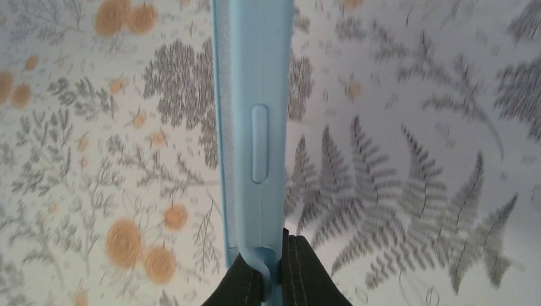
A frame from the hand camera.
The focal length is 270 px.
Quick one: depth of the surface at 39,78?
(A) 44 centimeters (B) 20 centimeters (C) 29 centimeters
(C) 29 centimeters
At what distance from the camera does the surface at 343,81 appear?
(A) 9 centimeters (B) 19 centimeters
(B) 19 centimeters
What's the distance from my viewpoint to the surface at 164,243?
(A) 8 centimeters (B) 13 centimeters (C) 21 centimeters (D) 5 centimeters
(C) 21 centimeters
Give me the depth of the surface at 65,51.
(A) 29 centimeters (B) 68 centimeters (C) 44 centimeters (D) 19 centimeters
(A) 29 centimeters
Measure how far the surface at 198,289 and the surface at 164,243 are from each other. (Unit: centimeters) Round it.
5 centimeters
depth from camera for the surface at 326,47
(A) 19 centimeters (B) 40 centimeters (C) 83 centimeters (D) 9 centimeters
(A) 19 centimeters
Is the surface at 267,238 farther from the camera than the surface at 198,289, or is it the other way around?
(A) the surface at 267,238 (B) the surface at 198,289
(B) the surface at 198,289
